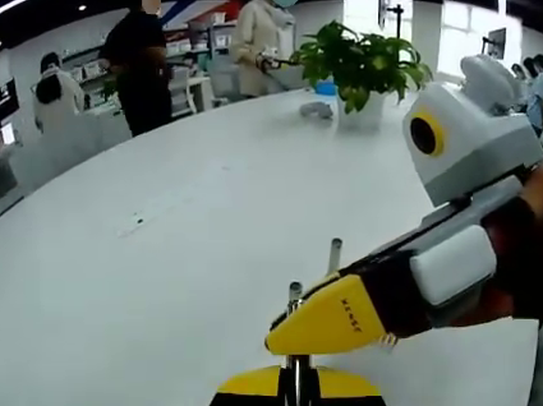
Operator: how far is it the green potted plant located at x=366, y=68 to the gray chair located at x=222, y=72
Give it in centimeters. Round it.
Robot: ~179 cm
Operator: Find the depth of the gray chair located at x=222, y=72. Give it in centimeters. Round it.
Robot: ~185 cm
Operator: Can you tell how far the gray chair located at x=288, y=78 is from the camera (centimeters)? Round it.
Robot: ~130 cm
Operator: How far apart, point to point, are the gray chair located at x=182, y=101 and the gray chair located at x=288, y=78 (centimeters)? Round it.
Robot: ~176 cm
